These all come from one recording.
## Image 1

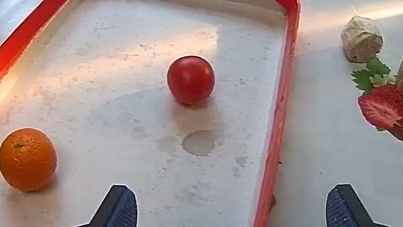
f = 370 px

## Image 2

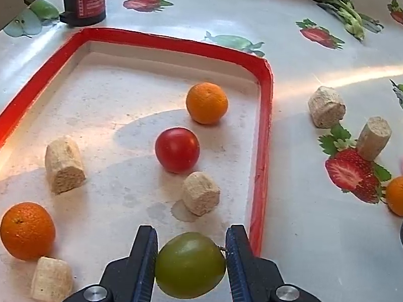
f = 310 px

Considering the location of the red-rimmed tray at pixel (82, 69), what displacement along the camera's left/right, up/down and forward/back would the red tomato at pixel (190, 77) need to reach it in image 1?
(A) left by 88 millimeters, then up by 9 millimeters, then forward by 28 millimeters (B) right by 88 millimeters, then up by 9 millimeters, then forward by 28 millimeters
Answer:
A
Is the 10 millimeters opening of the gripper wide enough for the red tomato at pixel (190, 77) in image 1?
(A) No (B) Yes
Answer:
A
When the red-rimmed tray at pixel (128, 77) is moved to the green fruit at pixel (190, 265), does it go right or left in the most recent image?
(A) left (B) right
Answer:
B
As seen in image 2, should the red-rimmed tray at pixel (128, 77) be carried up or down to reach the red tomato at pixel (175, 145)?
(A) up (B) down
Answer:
B
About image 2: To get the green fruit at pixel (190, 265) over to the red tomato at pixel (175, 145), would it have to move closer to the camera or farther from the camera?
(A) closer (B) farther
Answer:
B
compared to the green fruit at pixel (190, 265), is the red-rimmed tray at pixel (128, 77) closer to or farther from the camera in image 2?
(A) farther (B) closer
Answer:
A
